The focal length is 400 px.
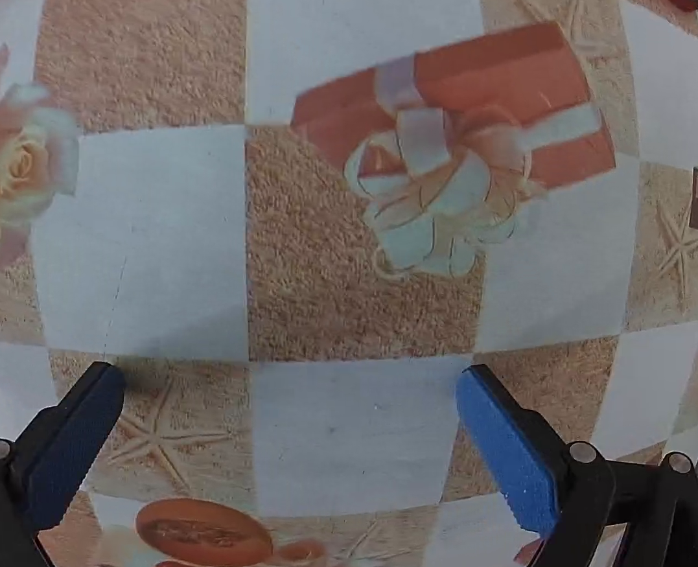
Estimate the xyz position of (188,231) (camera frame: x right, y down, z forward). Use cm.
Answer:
(-4.3, -1.4, 10.0)

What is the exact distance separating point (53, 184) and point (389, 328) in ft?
0.354

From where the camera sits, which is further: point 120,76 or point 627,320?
point 627,320

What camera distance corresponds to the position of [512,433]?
3.29 inches

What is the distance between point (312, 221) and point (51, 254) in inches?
3.12

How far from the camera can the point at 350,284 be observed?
0.112 metres

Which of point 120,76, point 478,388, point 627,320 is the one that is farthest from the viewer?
point 627,320

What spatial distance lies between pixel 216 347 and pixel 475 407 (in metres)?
0.078

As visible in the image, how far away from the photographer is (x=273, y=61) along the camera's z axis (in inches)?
3.60

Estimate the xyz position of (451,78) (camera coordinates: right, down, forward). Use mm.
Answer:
(30, -56, 99)

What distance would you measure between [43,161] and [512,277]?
0.481ft

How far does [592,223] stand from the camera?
0.393 feet

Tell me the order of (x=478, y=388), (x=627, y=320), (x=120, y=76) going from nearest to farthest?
(x=120, y=76), (x=478, y=388), (x=627, y=320)

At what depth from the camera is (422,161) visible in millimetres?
105

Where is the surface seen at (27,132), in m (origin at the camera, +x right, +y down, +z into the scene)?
(-0.093, -0.043, 0.083)

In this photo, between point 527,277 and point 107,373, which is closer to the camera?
point 107,373

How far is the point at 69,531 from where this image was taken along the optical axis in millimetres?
127

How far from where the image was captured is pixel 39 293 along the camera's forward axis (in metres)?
0.097

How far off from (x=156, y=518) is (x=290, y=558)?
0.195 ft

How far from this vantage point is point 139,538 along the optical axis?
131 millimetres

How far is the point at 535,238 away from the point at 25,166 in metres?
0.158

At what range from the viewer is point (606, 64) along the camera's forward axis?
0.346 ft
